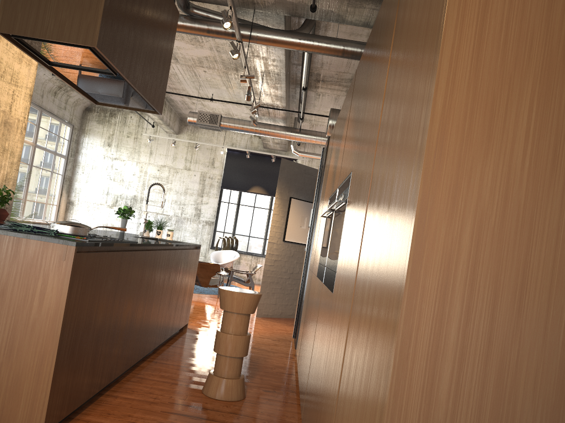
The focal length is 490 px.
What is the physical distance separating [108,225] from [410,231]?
16.8 m

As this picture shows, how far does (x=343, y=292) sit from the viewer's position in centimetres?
260

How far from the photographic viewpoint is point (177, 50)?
10.6 m

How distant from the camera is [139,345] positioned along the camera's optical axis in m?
4.82

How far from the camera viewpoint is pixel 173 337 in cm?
649

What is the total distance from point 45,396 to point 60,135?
14.8 meters

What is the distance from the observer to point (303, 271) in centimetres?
745

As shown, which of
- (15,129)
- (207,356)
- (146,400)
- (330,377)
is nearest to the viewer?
(330,377)

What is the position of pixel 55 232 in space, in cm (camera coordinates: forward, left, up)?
(329, 153, -4)

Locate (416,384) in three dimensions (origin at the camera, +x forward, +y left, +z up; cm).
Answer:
(132, -36, -42)

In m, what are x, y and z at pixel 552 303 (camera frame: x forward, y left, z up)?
(1.33, -0.73, -0.21)

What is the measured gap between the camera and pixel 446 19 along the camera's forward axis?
1.36m

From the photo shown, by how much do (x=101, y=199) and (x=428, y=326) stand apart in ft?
55.8

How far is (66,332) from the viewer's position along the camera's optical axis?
308 cm

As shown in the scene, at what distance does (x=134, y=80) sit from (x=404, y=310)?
3.27 m

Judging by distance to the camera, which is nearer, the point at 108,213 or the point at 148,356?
the point at 148,356

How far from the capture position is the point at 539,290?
4.36ft

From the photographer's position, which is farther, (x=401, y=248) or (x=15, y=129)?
(x=15, y=129)

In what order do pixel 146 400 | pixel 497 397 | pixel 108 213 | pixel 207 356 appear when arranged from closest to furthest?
pixel 497 397 → pixel 146 400 → pixel 207 356 → pixel 108 213

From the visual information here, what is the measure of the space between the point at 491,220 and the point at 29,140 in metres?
15.3

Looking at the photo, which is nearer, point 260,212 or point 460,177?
point 460,177

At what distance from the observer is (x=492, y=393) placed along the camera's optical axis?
1.32 meters

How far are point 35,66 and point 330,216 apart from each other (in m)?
5.47
